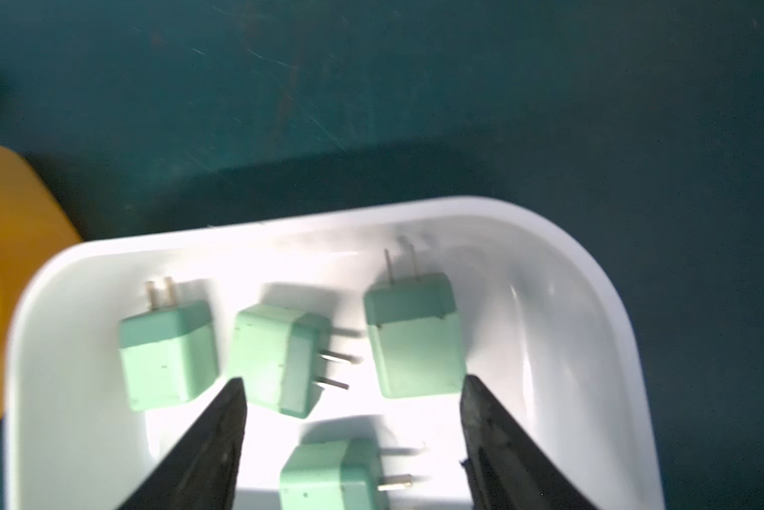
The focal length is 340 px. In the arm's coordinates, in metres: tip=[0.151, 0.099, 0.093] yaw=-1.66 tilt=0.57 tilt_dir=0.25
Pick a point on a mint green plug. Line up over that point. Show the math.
Mint green plug: pixel (411, 307)
Going straight down, the gripper lands at: (375, 342)
Error right in the picture ~ 0.017 m
Error up in the picture ~ 0.015 m
Picture right, in the arm's axes = (cos(yaw), sin(yaw)) = (cos(-1.66), sin(-1.66)) = (-0.089, -0.996)
Picture up, in the arm's axes = (-sin(yaw), cos(yaw)) = (0.996, -0.089)
Move = error right * picture right + error up * picture up = 0.017 * (-0.089, -0.996) + 0.015 * (0.996, -0.089) = (0.013, -0.018) m
Target = tip + move = (0.151, 0.099) + (0.013, -0.018) = (0.164, 0.081) m
Distance to move = sqrt(0.013**2 + (-0.018)**2) = 0.022 m
Lined up already (within 0.02 m)? 0.022 >= 0.02, so no
